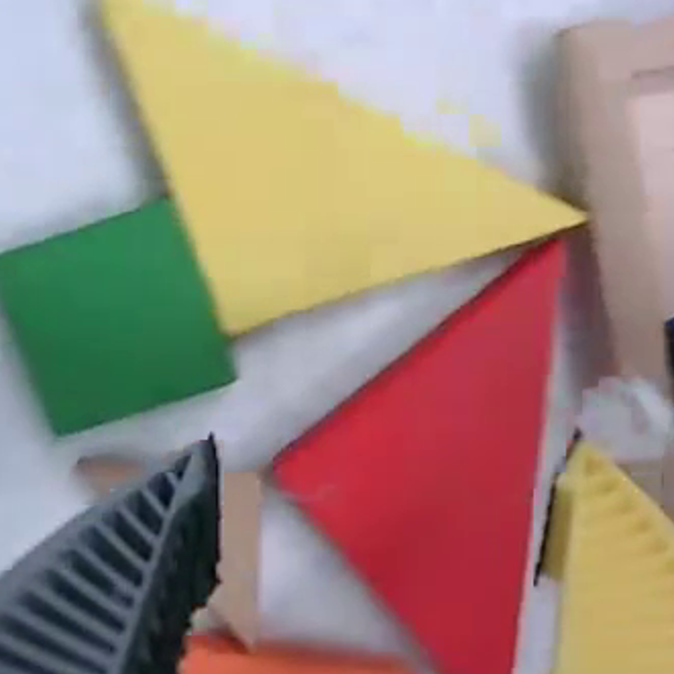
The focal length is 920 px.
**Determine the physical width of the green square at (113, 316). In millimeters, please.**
Approx. 36 millimeters.

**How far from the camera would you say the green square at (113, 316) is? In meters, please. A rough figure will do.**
Approx. 0.17 meters.

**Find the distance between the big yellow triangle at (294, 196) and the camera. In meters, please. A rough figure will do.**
Approx. 0.17 meters.

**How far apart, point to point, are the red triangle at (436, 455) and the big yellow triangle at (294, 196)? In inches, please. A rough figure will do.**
Approx. 2 inches.

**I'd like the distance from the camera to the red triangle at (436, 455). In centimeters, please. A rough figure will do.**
Approx. 17 centimeters.

